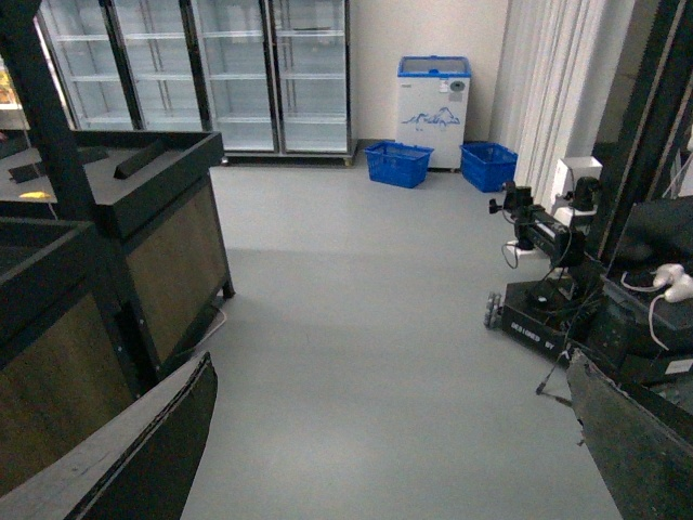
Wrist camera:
What is the distance between the camera and the surface at <127, 417>? No need to be exact. Reply in plain English.

The depth is 0.08 m.

Can you tell how far the surface at <147, 463> is from the camera? No need to be exact. Reply in plain English.

I'd estimate 0.07 m.

What's the as-the-crow-flies distance from the surface at <95, 446> to the surface at <595, 437>? No need to be exact. Reply in plain English.

It comes to 0.09 m.

Find the depth of the surface at <595, 437>. No need to be exact. Reply in plain English.

Roughly 0.09 m.

Does the surface at <610, 433> lie beyond 0.11 m of the camera?

no

The surface at <610, 433> is how far from the surface at <147, 463>? No need to be exact. Reply in plain English.

Roughly 0.09 m.

